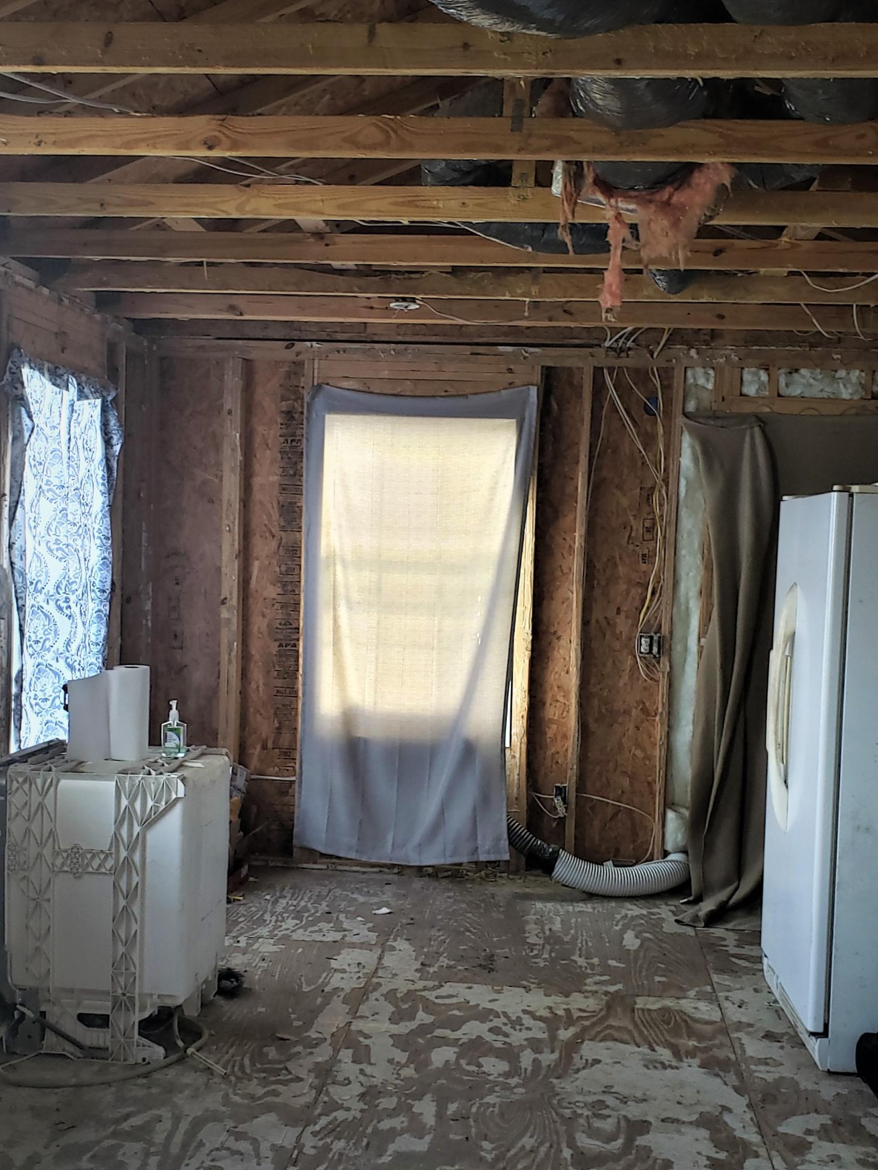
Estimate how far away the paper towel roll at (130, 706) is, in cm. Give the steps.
Endpoints: (128, 665), (128, 760)
Actual size ≈ 29.4 cm
Apparent size = 760 - 665 = 95 px
Focal length ≈ 1280 px
Distance from the camera = focal length · actual size / apparent size = 1280 · 29.4 / 95 = 396.1 cm
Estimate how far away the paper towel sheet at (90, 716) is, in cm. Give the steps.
Endpoints: (87, 677), (88, 761)
Actual size ≈ 25.7 cm
Apparent size = √((88 - 87)² + (761 - 677)²) = 84 px
Distance from the camera = focal length · actual size / apparent size = 1280 · 25.7 / 84 = 391.6 cm
